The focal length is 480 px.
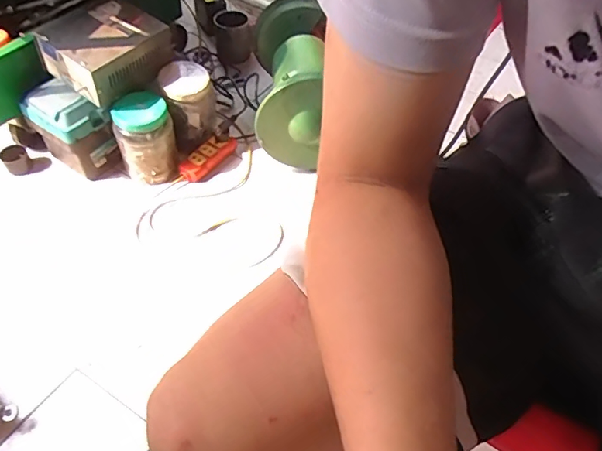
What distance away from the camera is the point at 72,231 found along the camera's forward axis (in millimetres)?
980

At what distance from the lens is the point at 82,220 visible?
3.262 feet

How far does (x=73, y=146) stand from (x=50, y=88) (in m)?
0.117

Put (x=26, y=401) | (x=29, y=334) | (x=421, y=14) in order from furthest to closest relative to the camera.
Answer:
(x=29, y=334) > (x=26, y=401) > (x=421, y=14)

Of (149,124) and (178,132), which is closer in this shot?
(149,124)

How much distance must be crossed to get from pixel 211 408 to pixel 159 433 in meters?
0.041

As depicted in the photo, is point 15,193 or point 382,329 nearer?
point 382,329

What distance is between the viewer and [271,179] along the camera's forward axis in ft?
3.621

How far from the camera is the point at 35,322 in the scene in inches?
33.03

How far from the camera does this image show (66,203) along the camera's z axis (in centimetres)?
101.2

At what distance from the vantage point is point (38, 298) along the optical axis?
0.876 metres

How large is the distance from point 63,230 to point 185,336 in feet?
1.196

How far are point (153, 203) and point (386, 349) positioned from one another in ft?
2.872

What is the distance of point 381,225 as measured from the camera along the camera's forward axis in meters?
0.284

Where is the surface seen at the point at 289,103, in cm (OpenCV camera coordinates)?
(-2.3, -23.3, 94.1)

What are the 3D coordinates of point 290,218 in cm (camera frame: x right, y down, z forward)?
(-2.2, -1.4, 103.9)

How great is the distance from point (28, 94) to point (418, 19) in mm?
907

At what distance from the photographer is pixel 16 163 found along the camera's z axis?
1.036 m

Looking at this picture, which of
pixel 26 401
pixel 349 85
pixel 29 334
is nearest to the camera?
pixel 349 85

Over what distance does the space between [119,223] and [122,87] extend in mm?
272

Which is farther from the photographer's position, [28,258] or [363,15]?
[28,258]

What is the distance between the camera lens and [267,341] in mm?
293

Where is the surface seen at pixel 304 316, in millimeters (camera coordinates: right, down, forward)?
(2, 58, 304)
